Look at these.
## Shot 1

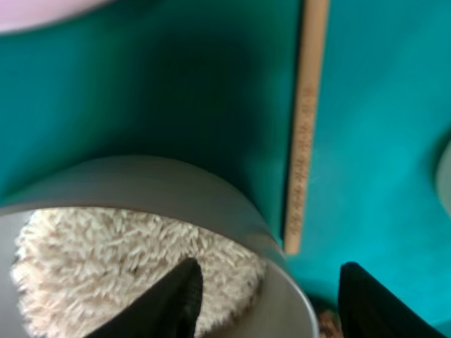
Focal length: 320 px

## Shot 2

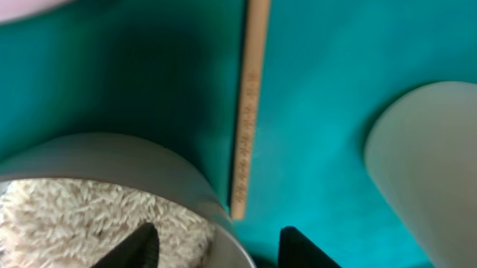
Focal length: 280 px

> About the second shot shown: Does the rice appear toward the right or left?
left
